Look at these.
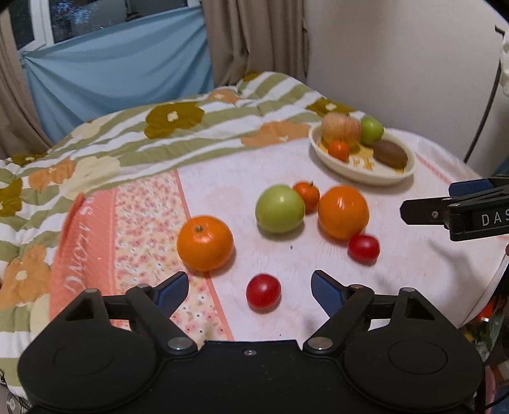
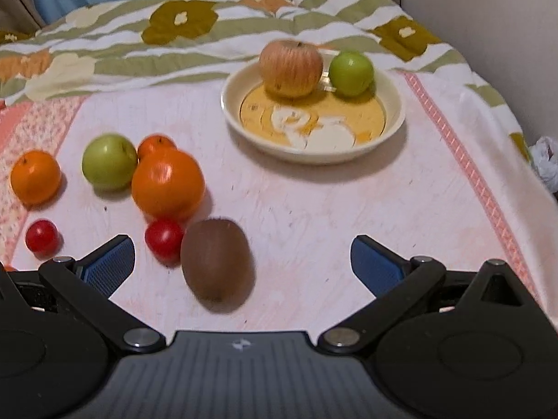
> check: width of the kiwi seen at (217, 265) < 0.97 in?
no
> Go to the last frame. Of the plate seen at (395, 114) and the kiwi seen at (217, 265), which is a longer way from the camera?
plate
